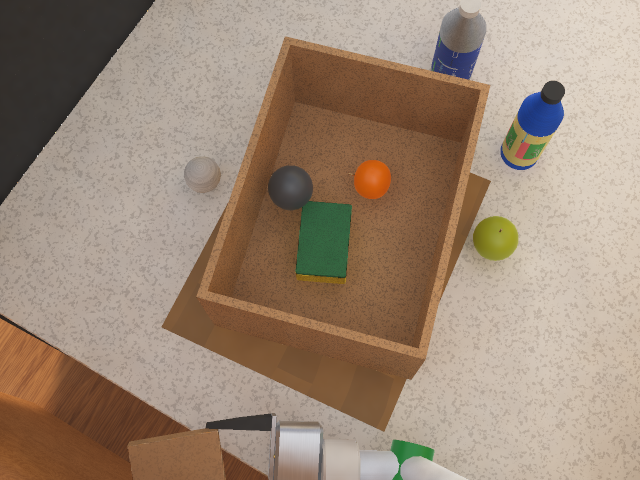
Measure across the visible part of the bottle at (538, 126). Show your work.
Actual size ~ 5.9 cm
Opposite edges: (516, 115), (553, 134)
Size in the image = sqrt((553 - 516)**2 + (134 - 115)**2) = 42 px
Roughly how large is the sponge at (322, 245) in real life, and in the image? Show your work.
Actual size ~ 12.0 cm
Opposite edges: (320, 281), (326, 202)
Size in the image = sqrt((326 - 320)**2 + (281 - 202)**2) = 79 px
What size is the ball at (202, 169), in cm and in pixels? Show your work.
Actual size ~ 5.5 cm
Opposite edges: (202, 156), (202, 192)
Size in the image = 192 - 156 = 36 px
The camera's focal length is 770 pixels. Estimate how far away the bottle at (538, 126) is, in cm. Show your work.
Depth = focal length * actual size / size in the image = 770 * 5.9 / 42 = 108.2 cm
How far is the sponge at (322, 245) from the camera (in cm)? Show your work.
Depth = focal length * actual size / size in the image = 770 * 12.0 / 79 = 117.0 cm
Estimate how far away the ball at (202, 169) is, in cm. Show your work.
Depth = focal length * actual size / size in the image = 770 * 5.5 / 36 = 117.6 cm
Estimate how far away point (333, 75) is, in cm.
114.7
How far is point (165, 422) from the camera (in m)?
1.719
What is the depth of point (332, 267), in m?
1.126
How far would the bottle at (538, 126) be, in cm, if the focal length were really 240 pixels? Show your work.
Depth = focal length * actual size / size in the image = 240 * 5.9 / 42 = 33.7 cm
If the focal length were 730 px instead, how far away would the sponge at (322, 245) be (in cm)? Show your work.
Depth = focal length * actual size / size in the image = 730 * 12.0 / 79 = 110.9 cm
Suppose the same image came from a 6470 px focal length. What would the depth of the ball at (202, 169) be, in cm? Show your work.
Depth = focal length * actual size / size in the image = 6470 * 5.5 / 36 = 988.5 cm
